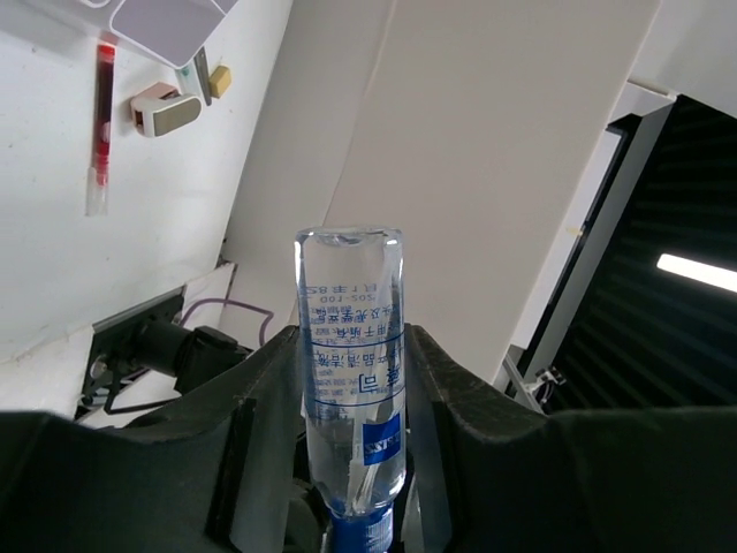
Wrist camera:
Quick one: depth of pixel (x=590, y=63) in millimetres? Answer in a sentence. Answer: In this image, the depth of pixel (x=590, y=63) is roughly 724 millimeters.
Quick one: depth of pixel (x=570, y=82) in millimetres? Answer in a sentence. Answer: In this image, the depth of pixel (x=570, y=82) is roughly 735 millimeters.
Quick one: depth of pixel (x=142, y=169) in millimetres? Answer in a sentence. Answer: In this image, the depth of pixel (x=142, y=169) is roughly 454 millimeters.
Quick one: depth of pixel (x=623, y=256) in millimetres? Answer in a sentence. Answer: In this image, the depth of pixel (x=623, y=256) is roughly 3524 millimeters.
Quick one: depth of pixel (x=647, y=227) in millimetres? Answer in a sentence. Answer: In this image, the depth of pixel (x=647, y=227) is roughly 3361 millimeters.
